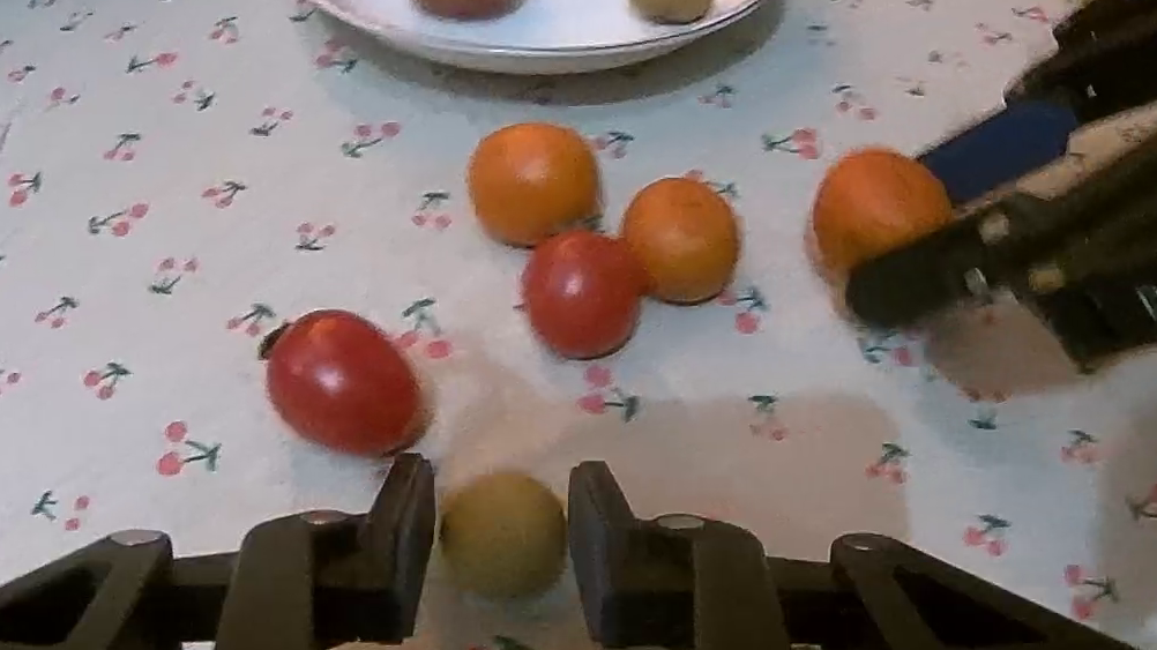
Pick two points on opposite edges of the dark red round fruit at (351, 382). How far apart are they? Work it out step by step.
Real size: about 2.9 cm
Endpoints: (286, 423), (400, 352)
Apparent size = sqrt((400 - 286)^2 + (423 - 352)^2) = 134 px
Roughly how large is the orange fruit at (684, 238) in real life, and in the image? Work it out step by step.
Real size: about 3.2 cm
Endpoints: (655, 183), (715, 296)
Apparent size = sqrt((715 - 655)^2 + (296 - 183)^2) = 128 px
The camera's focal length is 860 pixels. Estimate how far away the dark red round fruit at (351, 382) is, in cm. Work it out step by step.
Depth = focal length * real size / apparent size = 860 * 2.9 / 134 = 18.6 cm
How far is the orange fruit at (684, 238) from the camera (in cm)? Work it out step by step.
Depth = focal length * real size / apparent size = 860 * 3.2 / 128 = 21.5 cm
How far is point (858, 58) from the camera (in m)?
0.280
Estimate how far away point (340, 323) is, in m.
0.182
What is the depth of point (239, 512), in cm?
17.9
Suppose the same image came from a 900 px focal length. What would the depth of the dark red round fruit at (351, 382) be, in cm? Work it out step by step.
Depth = focal length * real size / apparent size = 900 * 2.9 / 134 = 19.5 cm
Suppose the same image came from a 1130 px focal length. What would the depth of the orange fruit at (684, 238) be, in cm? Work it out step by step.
Depth = focal length * real size / apparent size = 1130 * 3.2 / 128 = 28.2 cm
